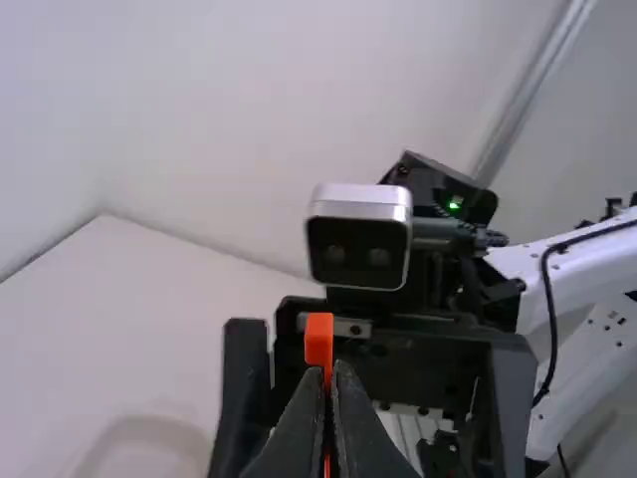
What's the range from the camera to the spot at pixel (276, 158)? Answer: That's 86.7 centimeters.
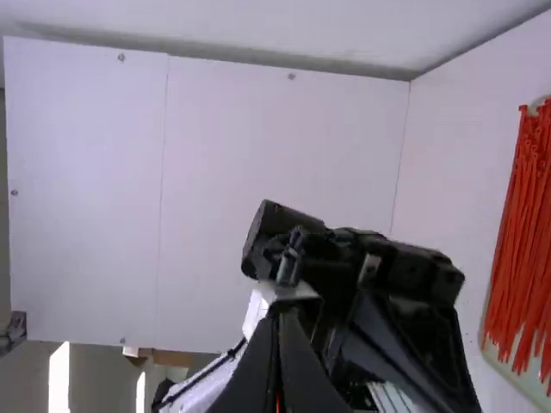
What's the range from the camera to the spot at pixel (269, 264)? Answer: That's 21.5 centimeters.
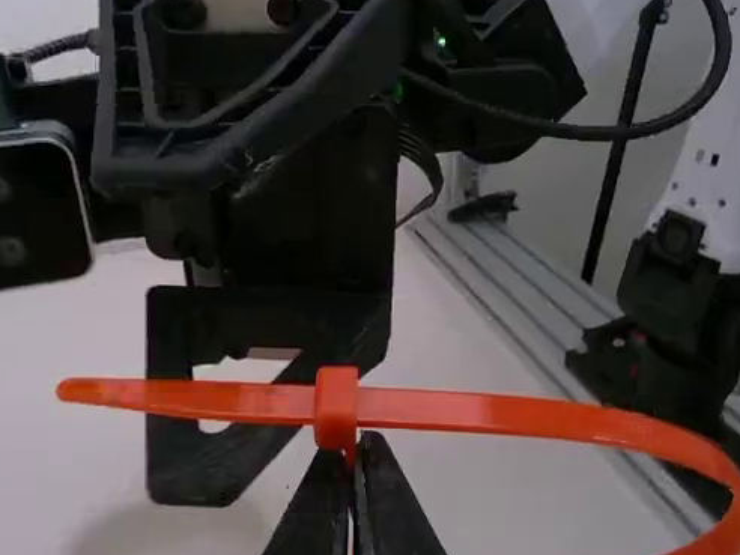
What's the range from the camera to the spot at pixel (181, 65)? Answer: That's 12.7 centimeters.
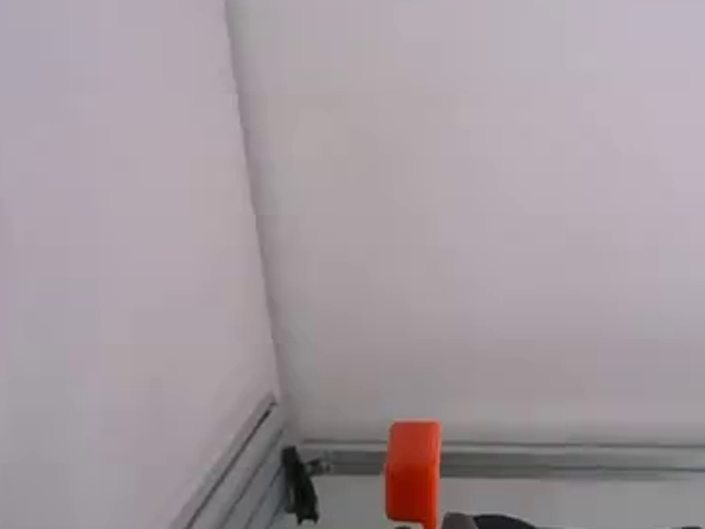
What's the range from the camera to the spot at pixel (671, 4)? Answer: That's 79.7 centimeters.
